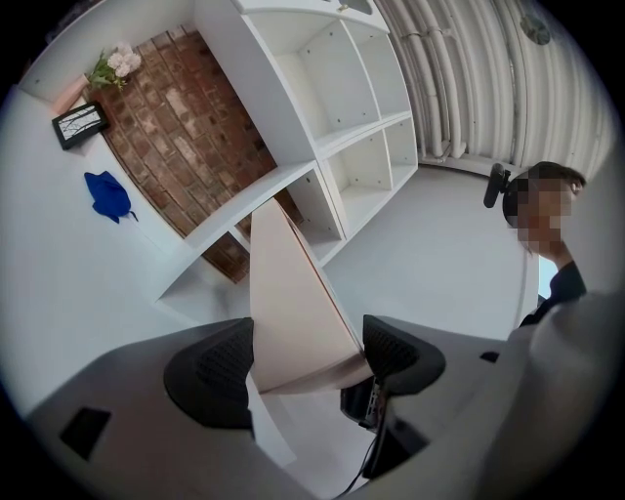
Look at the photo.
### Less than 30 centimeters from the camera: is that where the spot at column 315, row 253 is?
no

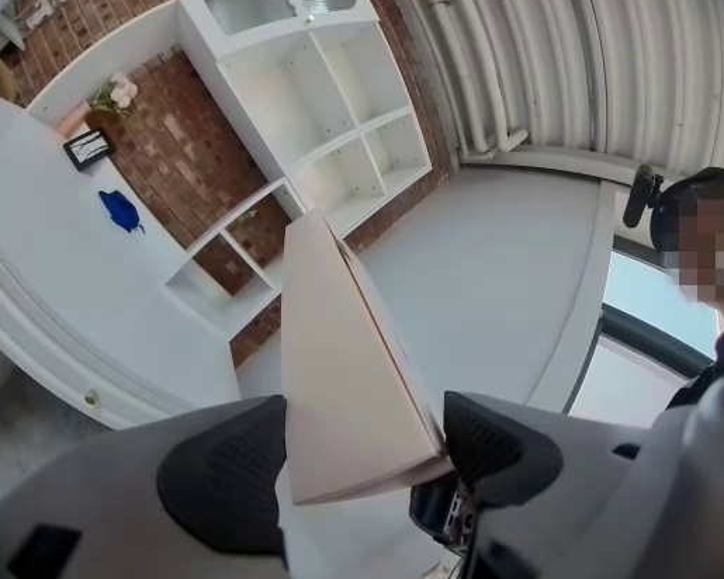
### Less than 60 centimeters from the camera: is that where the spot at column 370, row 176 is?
no

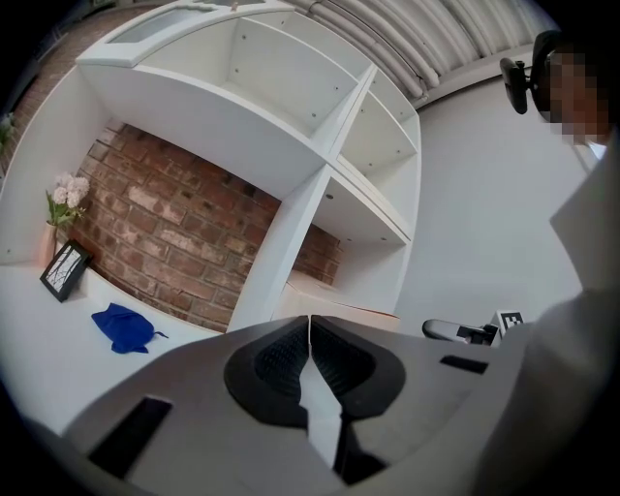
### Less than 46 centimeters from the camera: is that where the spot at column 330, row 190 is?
yes

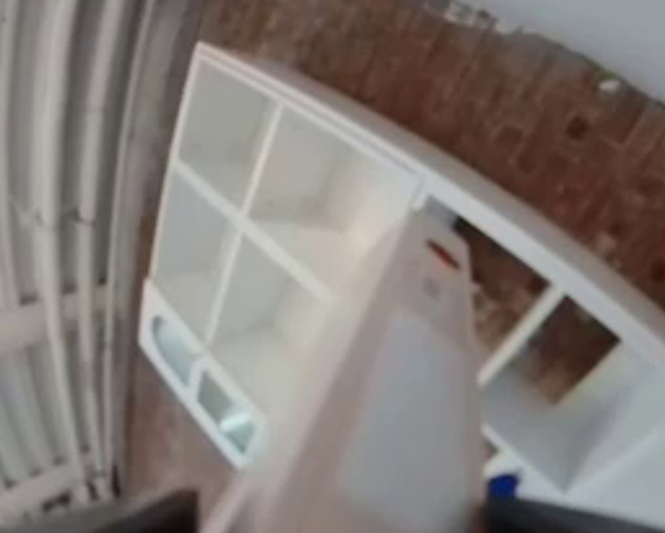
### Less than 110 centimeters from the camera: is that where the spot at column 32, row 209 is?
no

